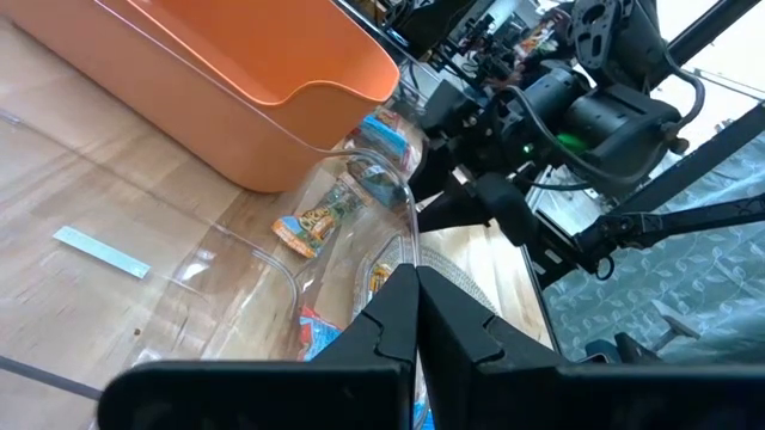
(1) Move the end effector until it points at the orange bin at <240, 66> — how far in each direction, sideways and vertical? Tell me briefly.
Solution: Slide 16.4 cm left and 6.8 cm up.
(2) Is the gripper more to the left than the light blue bar at <67, 234> is? True or false?
Solution: false
(3) How far is it, along the gripper's heading, from the fingertips to the orange bin at <240, 66>? Tell me briefly.
Solution: About 33.9 cm, forward only.
(4) How far should I advance the hand so its fingertips are level with the light blue bar at <67, 234>? Tell me briefly.
Solution: 7.7 cm or so.
